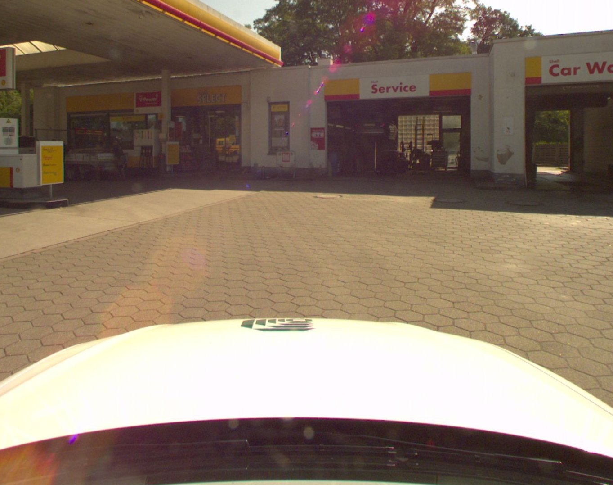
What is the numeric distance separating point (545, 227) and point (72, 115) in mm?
22587

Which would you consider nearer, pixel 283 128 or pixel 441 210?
pixel 441 210

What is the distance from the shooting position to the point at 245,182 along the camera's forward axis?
1445 cm

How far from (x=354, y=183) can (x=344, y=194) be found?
266 cm

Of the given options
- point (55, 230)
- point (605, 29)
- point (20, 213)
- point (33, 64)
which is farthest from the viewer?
point (33, 64)

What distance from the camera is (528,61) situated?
13.0m

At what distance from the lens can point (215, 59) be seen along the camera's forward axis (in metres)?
16.3

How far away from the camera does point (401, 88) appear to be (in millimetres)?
16197

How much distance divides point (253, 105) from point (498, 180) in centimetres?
1002

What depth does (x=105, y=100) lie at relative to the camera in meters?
20.5

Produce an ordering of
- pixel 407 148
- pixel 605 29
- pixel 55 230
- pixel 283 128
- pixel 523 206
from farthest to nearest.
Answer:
pixel 407 148 > pixel 283 128 > pixel 605 29 > pixel 523 206 > pixel 55 230

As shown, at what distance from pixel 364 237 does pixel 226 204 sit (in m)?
4.15

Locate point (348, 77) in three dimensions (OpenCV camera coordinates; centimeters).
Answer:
(168, -644, 1663)

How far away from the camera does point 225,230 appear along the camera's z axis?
685 cm

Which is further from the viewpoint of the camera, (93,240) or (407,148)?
(407,148)

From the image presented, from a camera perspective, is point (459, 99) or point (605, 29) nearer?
point (605, 29)

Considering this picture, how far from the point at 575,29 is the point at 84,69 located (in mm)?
18645

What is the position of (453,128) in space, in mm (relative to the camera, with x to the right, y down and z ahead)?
(8097, -6275, 24288)

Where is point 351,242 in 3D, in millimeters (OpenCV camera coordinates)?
(603, -24, 6207)

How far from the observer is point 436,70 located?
15.7m

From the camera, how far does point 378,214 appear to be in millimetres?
8286

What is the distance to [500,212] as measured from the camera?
8519 mm

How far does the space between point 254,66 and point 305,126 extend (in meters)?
3.43
